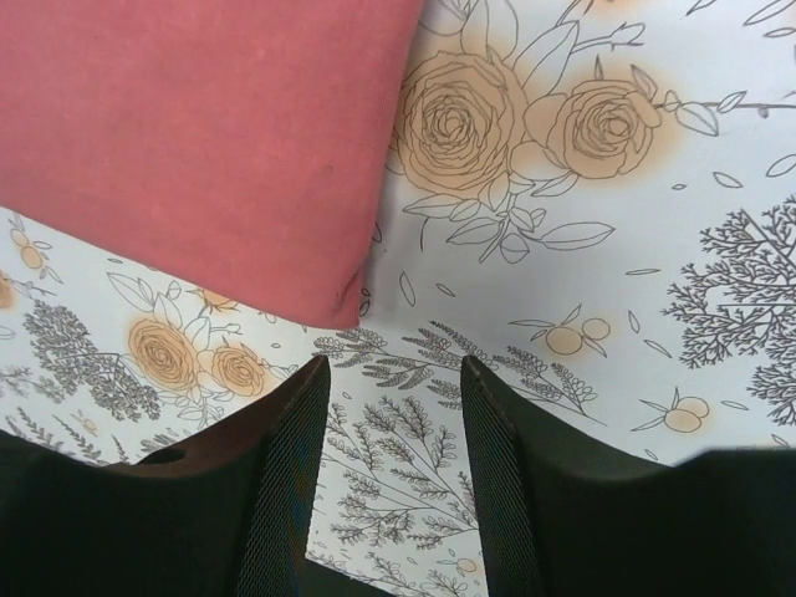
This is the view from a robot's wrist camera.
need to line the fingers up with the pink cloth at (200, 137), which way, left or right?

left

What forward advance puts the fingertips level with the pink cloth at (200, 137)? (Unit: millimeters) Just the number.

62

